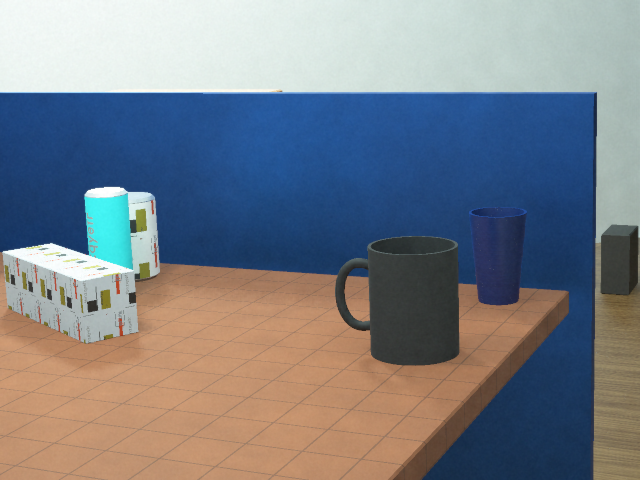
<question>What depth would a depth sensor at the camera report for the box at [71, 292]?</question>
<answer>The depth is 1.3 m.</answer>
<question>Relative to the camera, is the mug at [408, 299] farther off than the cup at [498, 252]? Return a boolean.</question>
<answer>False</answer>
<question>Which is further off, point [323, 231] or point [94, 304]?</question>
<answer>I'd go with point [323, 231].</answer>
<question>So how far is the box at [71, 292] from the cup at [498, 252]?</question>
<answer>approx 0.5 m</answer>
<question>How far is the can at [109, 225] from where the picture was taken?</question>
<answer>That's 1.5 m.</answer>
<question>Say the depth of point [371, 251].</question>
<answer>1.2 m or so.</answer>
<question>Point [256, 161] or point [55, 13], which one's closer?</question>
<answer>Point [256, 161] is nearer.</answer>
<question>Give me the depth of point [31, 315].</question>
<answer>1.4 m, roughly.</answer>
